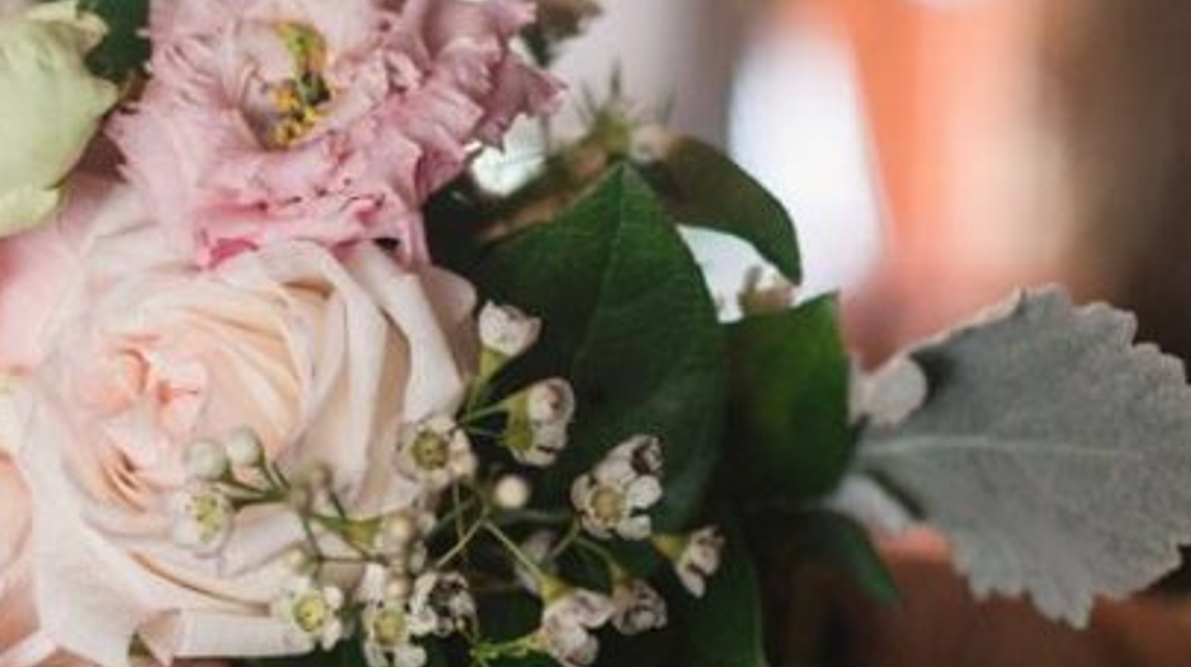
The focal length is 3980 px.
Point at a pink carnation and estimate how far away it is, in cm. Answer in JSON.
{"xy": [322, 104], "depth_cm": 57.8}
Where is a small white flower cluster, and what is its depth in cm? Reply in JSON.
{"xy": [469, 539], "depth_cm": 57.0}
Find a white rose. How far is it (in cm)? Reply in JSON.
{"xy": [210, 389], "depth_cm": 56.1}
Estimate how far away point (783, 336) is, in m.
0.63
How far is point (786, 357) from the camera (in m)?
0.63
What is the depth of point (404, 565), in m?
0.56
